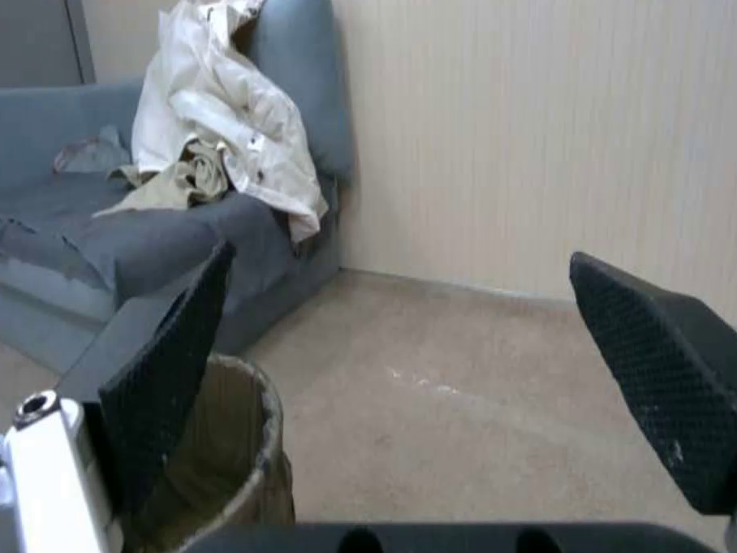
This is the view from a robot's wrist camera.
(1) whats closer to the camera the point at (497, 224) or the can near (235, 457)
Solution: The can near (235, 457).
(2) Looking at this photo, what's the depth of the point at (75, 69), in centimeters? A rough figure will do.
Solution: 173 cm.
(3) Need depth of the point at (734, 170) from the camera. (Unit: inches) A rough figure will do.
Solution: 32 in.
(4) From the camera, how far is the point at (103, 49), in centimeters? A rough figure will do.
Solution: 173 cm.
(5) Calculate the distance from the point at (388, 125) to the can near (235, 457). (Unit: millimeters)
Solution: 874 mm.
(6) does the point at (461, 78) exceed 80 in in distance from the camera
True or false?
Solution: False.
